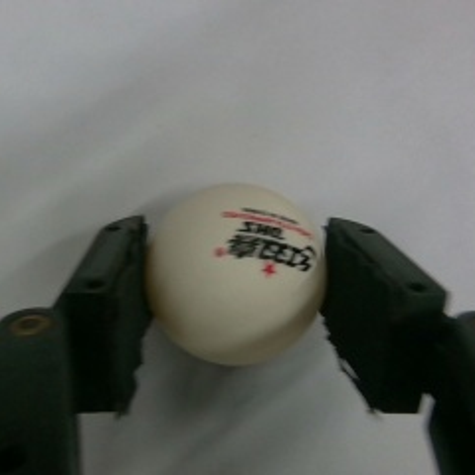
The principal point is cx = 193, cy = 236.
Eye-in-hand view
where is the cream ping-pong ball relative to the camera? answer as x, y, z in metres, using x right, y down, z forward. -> (0.007, 0.006, 0.073)
